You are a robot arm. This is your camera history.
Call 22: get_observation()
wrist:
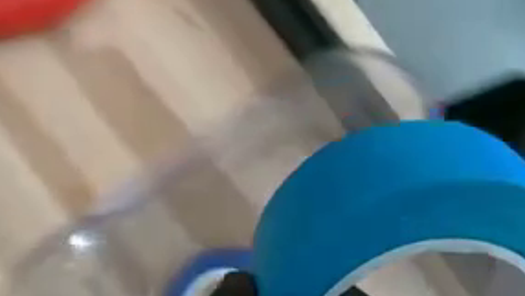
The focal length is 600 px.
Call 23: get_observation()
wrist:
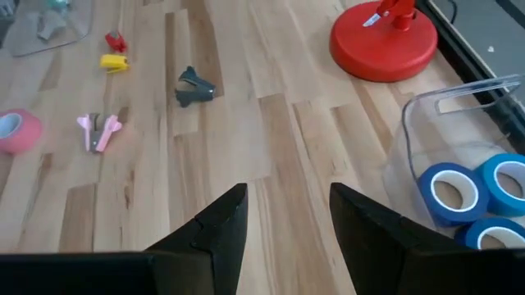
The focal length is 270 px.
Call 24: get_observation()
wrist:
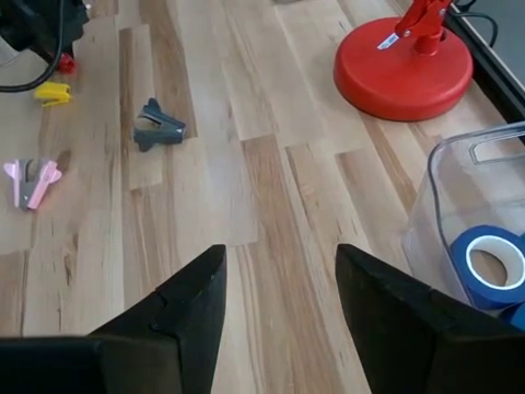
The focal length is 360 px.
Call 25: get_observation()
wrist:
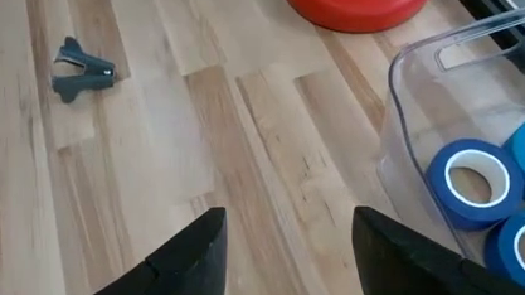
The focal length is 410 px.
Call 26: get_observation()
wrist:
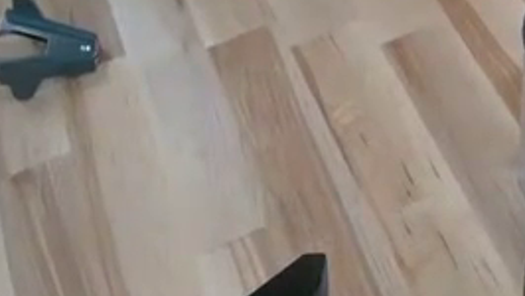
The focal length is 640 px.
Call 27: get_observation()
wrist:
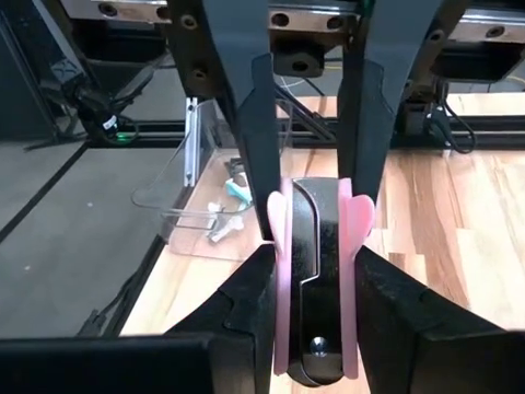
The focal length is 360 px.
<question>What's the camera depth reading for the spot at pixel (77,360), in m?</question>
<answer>0.036 meters</answer>
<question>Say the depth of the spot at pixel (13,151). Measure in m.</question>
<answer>2.558 meters</answer>
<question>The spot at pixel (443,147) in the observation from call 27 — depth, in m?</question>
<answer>0.569 meters</answer>
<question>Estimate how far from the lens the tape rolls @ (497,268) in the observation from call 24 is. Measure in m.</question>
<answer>0.296 meters</answer>
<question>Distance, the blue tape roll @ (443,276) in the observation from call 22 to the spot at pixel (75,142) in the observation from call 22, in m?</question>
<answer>0.201 meters</answer>
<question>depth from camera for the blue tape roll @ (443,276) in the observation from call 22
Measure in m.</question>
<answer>0.310 meters</answer>
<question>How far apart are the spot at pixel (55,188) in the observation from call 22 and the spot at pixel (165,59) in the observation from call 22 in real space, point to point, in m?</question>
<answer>0.086 meters</answer>
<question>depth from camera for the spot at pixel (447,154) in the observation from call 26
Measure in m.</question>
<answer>0.319 meters</answer>
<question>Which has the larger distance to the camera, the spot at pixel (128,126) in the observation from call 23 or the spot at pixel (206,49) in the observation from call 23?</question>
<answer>the spot at pixel (206,49) in the observation from call 23</answer>
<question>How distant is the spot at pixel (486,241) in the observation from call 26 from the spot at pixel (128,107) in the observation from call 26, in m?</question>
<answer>0.209 meters</answer>
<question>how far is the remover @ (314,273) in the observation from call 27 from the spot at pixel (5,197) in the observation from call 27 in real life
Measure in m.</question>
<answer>2.581 meters</answer>
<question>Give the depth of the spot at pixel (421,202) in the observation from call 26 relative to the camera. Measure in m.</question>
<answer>0.311 meters</answer>
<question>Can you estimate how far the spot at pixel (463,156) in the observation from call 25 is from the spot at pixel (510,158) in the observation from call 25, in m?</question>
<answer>0.031 meters</answer>
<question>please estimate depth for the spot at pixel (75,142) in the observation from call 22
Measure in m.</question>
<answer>0.296 meters</answer>
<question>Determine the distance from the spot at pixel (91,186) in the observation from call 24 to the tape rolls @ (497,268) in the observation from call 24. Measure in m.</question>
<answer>0.389 meters</answer>
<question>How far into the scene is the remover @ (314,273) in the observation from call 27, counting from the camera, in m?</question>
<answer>0.096 meters</answer>
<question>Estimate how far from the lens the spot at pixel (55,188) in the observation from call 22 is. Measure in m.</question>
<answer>0.292 meters</answer>
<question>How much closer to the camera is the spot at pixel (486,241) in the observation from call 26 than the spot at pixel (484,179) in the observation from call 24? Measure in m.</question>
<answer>0.049 meters</answer>
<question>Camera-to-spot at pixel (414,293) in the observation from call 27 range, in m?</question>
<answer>0.071 meters</answer>
